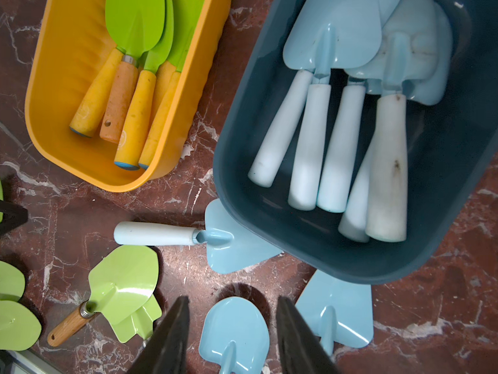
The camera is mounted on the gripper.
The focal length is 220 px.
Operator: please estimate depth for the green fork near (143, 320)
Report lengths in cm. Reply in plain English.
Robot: Roughly 26.8cm from the viewpoint.
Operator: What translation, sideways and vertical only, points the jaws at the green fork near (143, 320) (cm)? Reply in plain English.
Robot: Correction is 11.1cm left and 17.6cm down.
